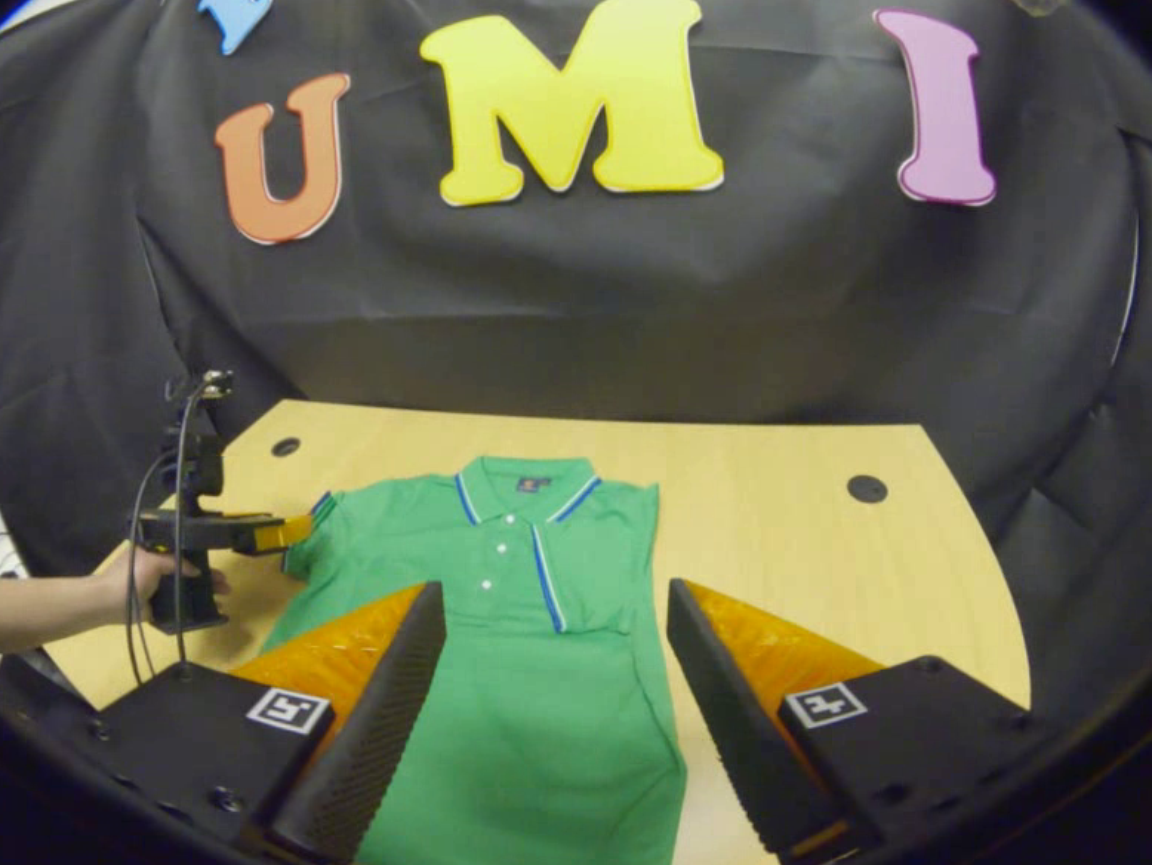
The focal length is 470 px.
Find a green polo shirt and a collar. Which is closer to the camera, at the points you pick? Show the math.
Green polo shirt: at (564, 704), depth ≈ 29.6 cm
Collar: at (492, 479), depth ≈ 58.2 cm
Depths: 29.6 < 58.2
Closer to the camera: green polo shirt
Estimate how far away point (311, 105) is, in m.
0.519
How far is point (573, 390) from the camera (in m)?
0.665
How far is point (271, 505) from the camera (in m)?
0.544
